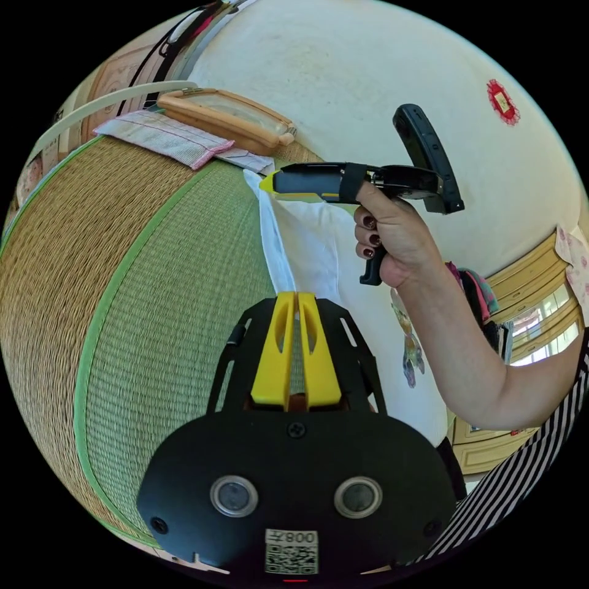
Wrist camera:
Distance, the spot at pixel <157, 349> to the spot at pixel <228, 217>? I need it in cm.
18.8 cm.
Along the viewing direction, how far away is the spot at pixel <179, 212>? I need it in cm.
17.4 cm.
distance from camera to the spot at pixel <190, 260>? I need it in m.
0.165 m.
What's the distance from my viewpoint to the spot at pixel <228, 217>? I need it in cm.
21.6 cm.
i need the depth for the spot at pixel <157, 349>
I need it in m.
0.116 m.
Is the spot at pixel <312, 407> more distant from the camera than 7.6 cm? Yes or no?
No.
